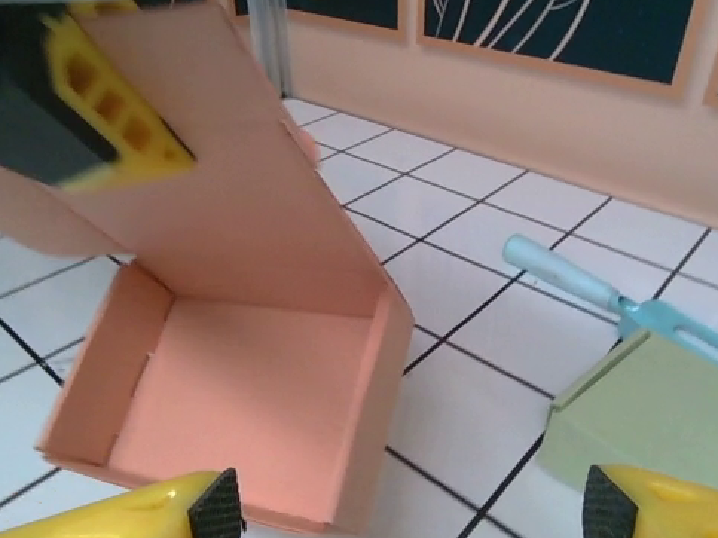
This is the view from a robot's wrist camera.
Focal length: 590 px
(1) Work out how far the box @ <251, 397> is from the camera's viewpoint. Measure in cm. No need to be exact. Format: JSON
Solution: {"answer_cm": 29}
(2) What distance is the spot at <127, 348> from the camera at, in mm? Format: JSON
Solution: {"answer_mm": 315}
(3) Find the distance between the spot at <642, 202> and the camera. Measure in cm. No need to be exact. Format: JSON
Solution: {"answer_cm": 60}
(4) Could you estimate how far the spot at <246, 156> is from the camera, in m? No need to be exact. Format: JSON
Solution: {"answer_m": 0.20}
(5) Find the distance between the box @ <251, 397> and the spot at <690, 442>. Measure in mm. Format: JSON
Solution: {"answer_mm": 223}
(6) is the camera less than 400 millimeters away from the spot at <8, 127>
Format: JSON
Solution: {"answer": true}
